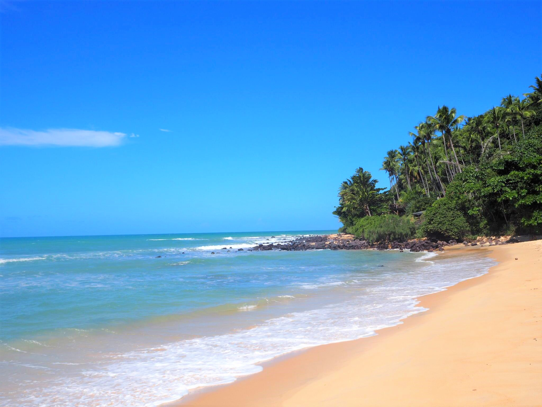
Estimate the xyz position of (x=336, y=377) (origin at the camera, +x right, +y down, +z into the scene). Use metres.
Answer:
(0.95, 2.50, 5.12)

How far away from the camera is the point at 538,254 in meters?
16.5

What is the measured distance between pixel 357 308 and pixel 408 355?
464 cm

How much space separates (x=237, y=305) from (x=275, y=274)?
9279 millimetres

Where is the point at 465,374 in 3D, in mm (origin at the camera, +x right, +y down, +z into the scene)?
(2434, 2136, 4445)

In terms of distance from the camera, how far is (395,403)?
3930 millimetres

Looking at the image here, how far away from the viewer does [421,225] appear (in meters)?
35.1

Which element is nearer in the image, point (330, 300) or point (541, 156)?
point (330, 300)

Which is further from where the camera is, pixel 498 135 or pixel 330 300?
pixel 498 135

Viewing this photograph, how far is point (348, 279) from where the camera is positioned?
55.5 ft

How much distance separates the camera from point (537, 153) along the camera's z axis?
2356 centimetres

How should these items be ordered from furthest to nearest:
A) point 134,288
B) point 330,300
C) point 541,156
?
point 541,156 → point 134,288 → point 330,300

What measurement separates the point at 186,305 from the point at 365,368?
791 cm

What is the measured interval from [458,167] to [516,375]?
3961 cm

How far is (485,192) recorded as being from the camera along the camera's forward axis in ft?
82.5

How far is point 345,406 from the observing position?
406 centimetres

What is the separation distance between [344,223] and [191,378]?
5770 centimetres

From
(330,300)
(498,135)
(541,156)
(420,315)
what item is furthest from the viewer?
(498,135)

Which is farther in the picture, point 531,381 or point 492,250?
point 492,250

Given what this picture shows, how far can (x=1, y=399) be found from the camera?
5207 mm

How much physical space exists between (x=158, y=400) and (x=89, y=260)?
3401 centimetres

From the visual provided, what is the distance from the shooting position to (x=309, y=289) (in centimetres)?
1435

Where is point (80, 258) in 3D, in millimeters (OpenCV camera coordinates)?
(-20160, 5860, 37656)
